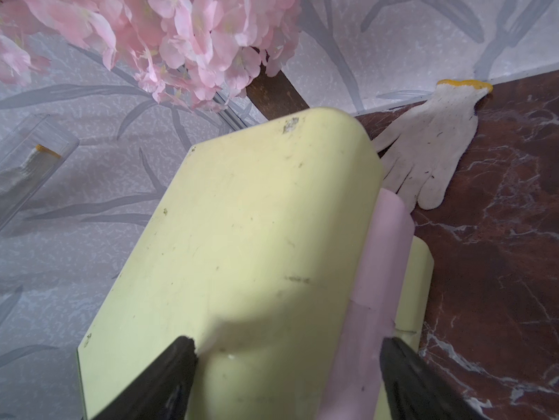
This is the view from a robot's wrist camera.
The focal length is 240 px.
### I want to know how far point (213, 311) is from the camera.
A: 7 cm
B: 4 cm
C: 11 cm
C

### I want to know how far the white glove at (427, 145) is from the camera.
A: 34 cm
B: 74 cm
A

### I want to know how far point (492, 39) is from the camera.
A: 32 cm
B: 56 cm
A

